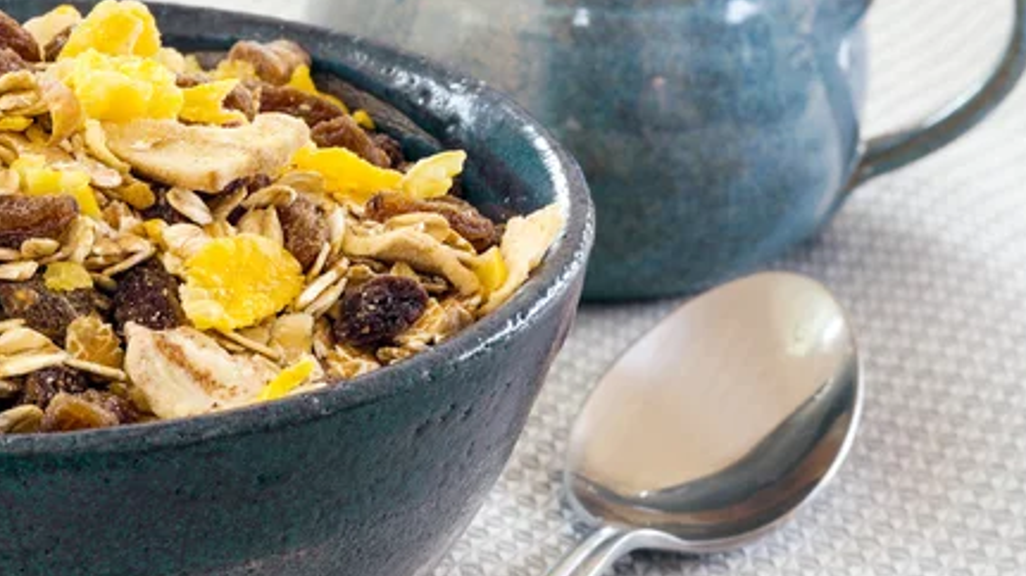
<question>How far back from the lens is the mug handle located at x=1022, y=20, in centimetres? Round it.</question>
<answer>47 centimetres</answer>
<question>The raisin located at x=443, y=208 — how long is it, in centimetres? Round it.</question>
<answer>2 centimetres</answer>
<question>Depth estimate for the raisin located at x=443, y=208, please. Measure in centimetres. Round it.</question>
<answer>39 centimetres</answer>
